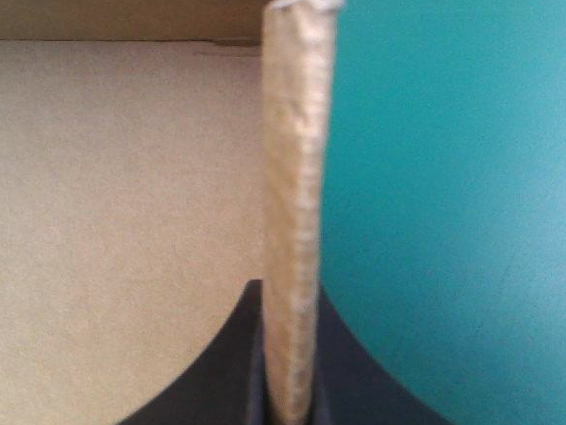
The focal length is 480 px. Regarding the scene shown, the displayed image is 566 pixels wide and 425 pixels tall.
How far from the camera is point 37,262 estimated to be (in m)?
0.184

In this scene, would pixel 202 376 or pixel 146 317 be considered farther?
pixel 146 317

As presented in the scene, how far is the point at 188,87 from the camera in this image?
176 millimetres

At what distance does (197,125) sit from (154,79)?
2.3 cm

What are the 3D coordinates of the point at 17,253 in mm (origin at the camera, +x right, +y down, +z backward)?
(-100, 15, -184)

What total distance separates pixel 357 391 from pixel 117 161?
0.135 metres

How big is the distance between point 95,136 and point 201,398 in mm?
134

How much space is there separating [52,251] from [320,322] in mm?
128

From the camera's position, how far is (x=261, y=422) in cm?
7.0

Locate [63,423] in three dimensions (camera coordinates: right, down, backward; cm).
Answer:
(-8.6, 8.2, -19.5)

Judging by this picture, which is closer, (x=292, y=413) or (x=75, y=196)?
(x=292, y=413)

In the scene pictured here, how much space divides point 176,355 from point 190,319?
0.050 ft

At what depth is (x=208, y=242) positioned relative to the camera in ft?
0.600

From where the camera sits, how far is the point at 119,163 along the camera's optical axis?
17.9 cm

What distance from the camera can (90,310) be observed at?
0.612 ft

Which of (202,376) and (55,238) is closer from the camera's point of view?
(202,376)

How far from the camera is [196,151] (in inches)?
7.03

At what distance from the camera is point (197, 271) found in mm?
184

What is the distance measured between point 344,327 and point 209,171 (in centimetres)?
10.0

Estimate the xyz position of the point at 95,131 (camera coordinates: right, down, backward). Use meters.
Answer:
(-0.070, -0.030, -0.178)

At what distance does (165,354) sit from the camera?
0.190 metres
